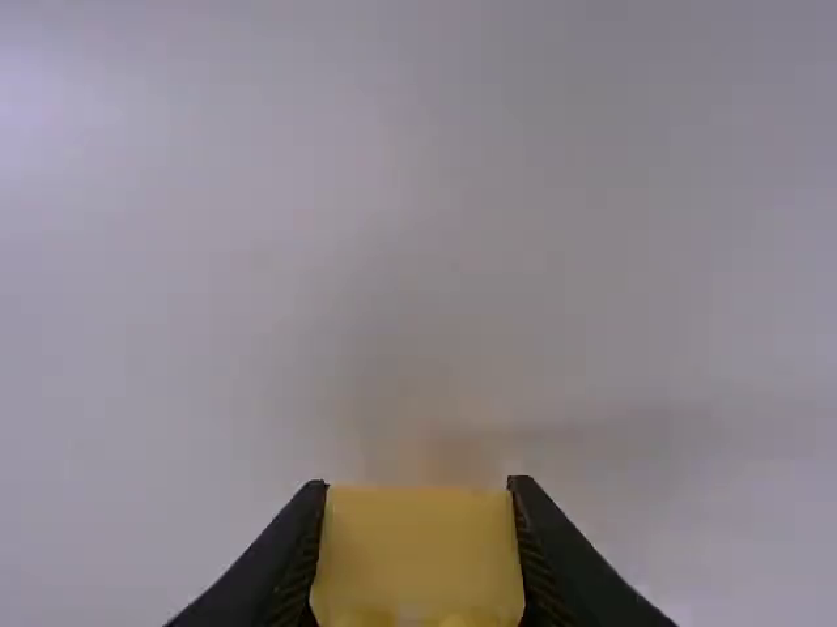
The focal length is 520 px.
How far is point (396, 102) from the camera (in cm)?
8.9
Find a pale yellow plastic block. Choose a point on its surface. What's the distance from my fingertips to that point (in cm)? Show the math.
Where the fingertips would meet: at (423, 507), depth ≈ 9.5 cm
Pale yellow plastic block: at (411, 555), depth ≈ 8.0 cm
Ahead = object depth - fingertip depth = 8.0 - 9.5 = -1.5 cm
Right of the fingertips ≈ -0.2 cm
Down from the fingertips ≈ 0.2 cm
Distance = √(ahead² + right² + down²) = √((-1.5)² + (-0.2)² + 0.2²) = 1.5 cm
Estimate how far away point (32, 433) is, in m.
0.127
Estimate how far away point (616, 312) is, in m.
0.098
